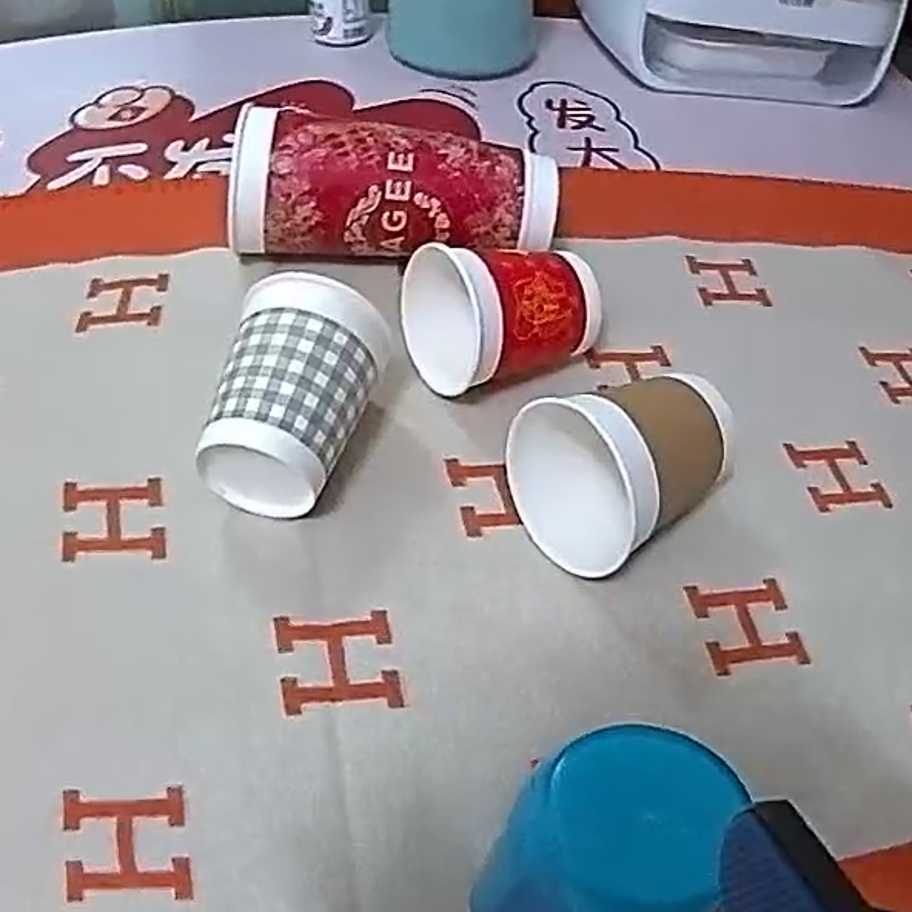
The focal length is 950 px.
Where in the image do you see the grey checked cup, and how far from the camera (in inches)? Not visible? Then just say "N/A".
<288, 413>, 14.5 in
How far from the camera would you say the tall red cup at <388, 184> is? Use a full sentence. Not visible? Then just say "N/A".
The tall red cup at <388, 184> sits 18.0 in from the camera.
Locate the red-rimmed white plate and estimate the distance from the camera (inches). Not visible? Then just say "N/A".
N/A
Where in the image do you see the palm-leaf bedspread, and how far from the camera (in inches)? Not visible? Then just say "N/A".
N/A
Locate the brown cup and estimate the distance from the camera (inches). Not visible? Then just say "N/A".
<618, 475>, 14.0 in
